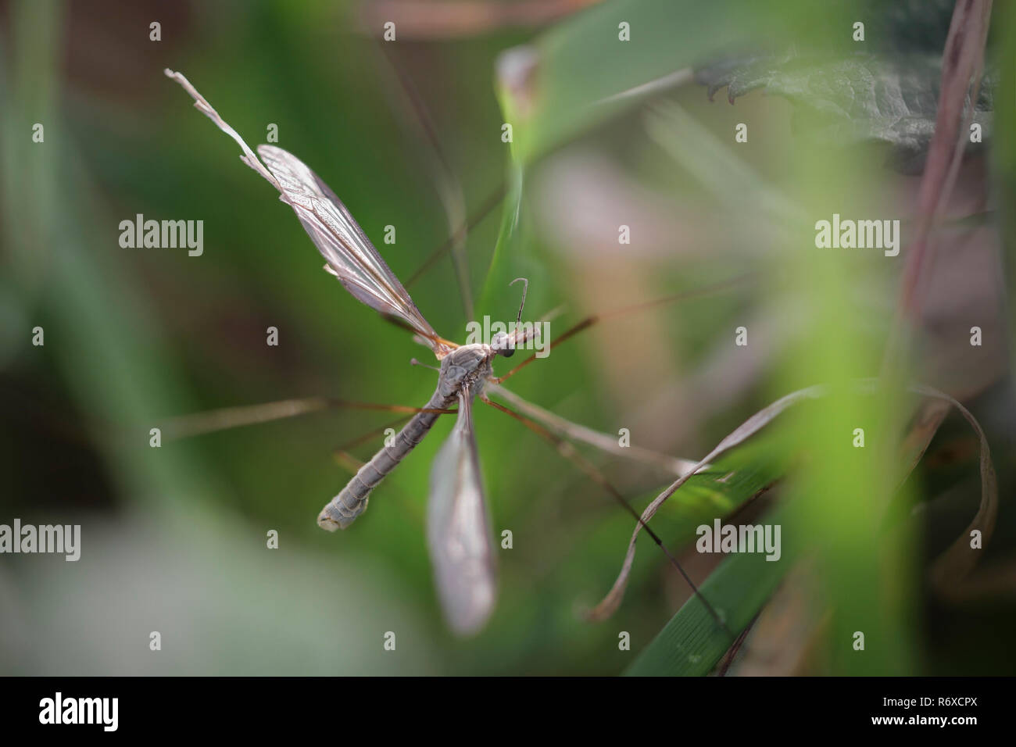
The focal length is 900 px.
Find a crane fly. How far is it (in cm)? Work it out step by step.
Location: (453, 386)
Edge pixels: (177, 73), (717, 618)
Span in pixels = √((717 - 177)² + (618 - 73)²) = 767 px
Physical span ≈ 5.2 cm
Distance = focal length · physical span / span in pixels = 900 · 5.2 / 767 = 6.1 cm
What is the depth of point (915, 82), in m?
0.059
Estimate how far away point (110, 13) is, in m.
0.092
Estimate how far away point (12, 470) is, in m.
0.079
